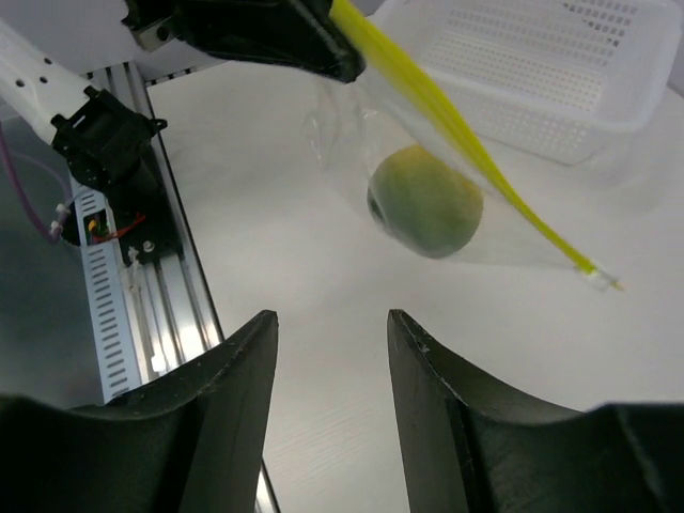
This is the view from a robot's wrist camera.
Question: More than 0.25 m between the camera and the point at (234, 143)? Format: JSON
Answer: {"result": true}

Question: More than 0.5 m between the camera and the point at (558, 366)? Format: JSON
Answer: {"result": false}

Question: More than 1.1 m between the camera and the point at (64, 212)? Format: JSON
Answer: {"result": false}

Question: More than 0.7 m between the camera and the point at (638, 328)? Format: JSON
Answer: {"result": false}

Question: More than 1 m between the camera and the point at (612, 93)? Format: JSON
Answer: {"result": false}

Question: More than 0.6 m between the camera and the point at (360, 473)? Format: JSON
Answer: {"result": false}

